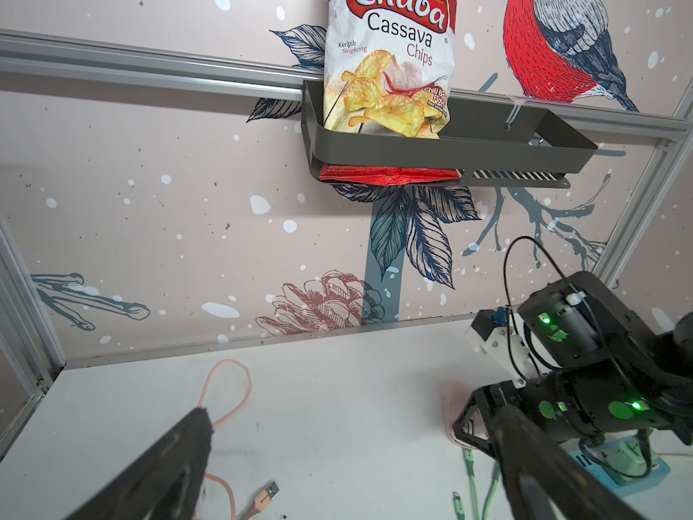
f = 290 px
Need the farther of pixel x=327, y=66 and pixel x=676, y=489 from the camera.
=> Pixel x=676, y=489.
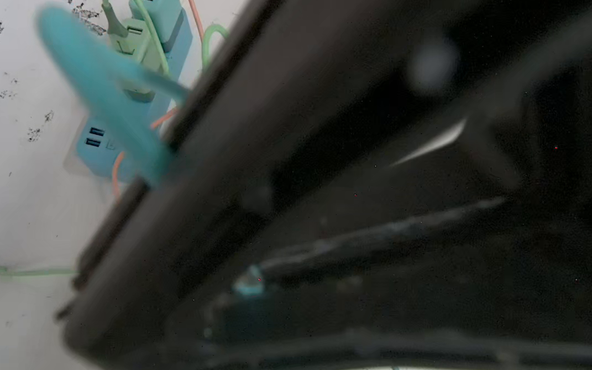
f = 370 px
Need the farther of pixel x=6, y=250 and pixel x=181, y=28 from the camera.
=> Pixel x=181, y=28.
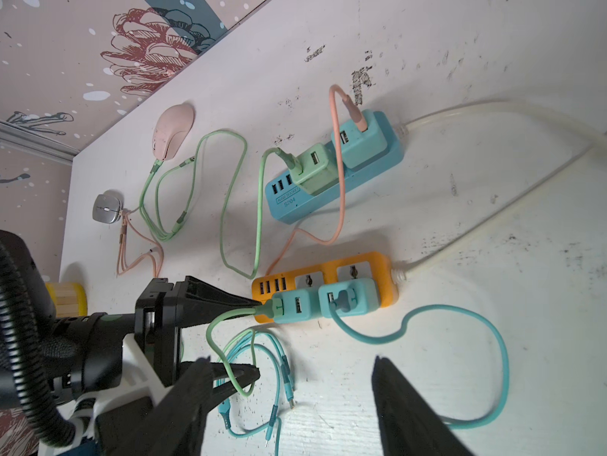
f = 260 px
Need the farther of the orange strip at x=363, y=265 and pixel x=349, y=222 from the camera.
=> Pixel x=349, y=222.
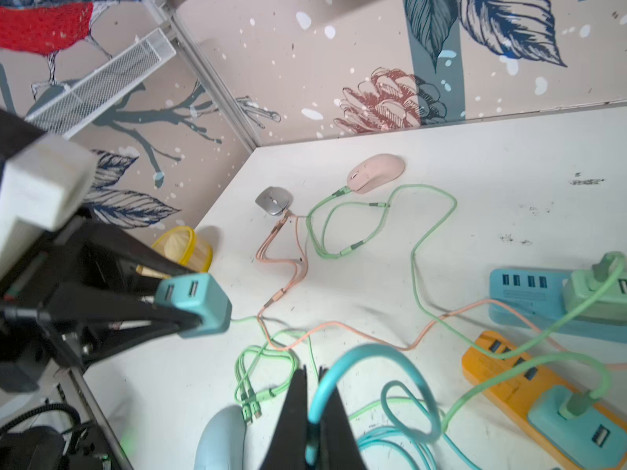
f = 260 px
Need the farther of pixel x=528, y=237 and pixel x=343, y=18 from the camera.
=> Pixel x=343, y=18.
